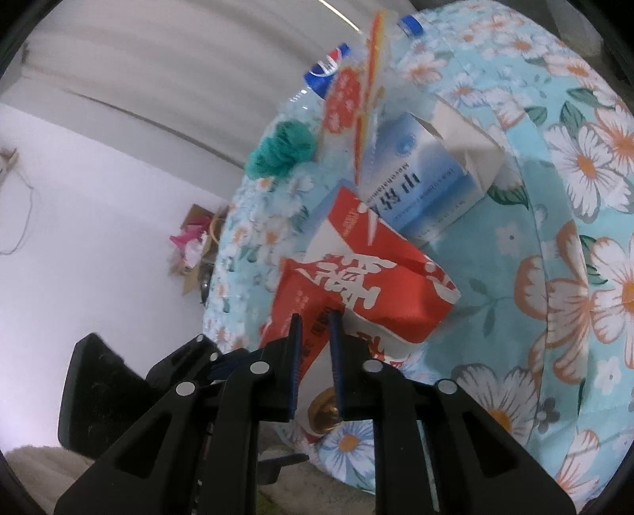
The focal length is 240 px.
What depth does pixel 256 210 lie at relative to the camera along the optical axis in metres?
0.359

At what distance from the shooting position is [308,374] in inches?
5.31

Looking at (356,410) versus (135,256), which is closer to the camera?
(356,410)

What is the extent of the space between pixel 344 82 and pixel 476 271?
0.555 feet

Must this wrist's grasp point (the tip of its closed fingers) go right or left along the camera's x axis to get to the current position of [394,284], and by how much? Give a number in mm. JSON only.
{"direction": "right", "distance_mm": 37}

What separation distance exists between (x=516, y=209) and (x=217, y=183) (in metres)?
1.427

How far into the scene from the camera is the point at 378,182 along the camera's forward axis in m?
0.138

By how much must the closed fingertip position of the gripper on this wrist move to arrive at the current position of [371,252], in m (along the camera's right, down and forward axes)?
(0.031, -0.042, 0.006)

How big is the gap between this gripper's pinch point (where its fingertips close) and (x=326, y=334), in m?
0.006

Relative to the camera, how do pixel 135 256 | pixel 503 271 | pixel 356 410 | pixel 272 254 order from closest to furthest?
pixel 356 410, pixel 503 271, pixel 272 254, pixel 135 256

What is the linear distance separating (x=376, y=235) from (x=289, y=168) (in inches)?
9.06

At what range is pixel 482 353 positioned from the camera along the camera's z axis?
9.2cm

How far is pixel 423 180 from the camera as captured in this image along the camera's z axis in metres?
0.112

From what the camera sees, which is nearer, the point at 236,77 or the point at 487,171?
the point at 487,171

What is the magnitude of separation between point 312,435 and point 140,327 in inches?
65.84

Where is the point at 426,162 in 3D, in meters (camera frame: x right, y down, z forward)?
(0.060, -0.053, 0.113)

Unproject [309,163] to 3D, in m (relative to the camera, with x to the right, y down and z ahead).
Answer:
(-0.006, -0.123, 0.284)

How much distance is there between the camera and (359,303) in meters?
0.117

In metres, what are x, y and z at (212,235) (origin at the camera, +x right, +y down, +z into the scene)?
(-0.540, -0.144, 1.211)

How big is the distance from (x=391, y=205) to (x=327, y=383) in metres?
0.109

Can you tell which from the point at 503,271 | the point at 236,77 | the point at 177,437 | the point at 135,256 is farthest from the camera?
the point at 135,256

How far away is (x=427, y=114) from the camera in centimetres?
16.1

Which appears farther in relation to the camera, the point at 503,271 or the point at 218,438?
the point at 503,271

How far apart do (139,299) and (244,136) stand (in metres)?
1.255

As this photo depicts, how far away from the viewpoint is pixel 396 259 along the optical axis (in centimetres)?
12.3

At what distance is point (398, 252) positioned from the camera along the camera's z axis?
12.2 centimetres

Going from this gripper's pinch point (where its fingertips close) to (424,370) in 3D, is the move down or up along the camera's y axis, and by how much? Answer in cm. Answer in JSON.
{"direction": "down", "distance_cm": 2.1}
